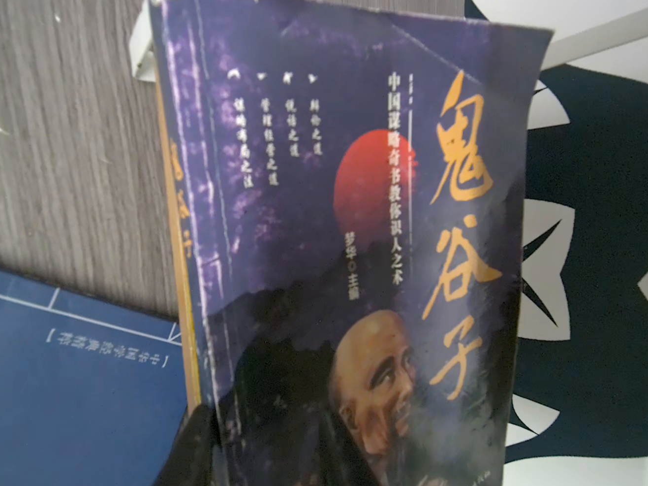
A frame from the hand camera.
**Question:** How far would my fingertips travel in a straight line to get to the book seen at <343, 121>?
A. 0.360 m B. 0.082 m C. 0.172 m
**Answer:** B.

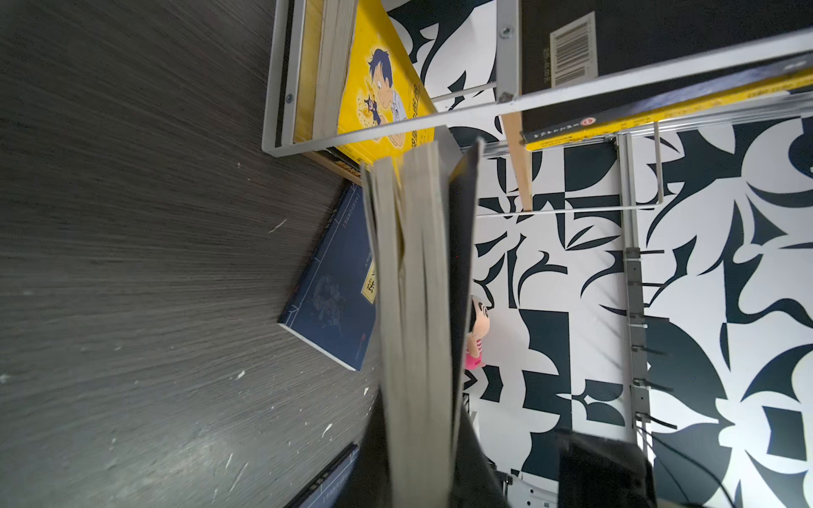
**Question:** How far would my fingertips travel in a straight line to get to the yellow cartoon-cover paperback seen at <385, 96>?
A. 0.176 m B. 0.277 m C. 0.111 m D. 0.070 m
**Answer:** B.

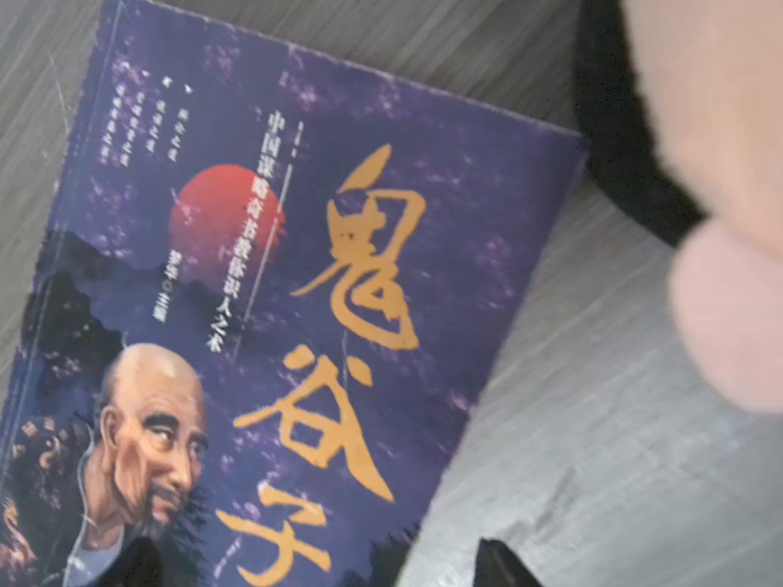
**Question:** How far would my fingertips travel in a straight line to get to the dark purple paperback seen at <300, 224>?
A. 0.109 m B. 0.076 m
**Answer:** B.

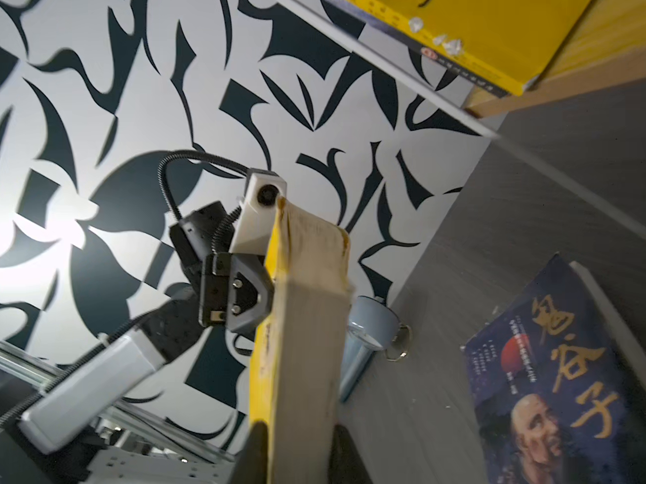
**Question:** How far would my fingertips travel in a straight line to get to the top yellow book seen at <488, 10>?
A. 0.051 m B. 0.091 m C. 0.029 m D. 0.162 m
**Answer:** D.

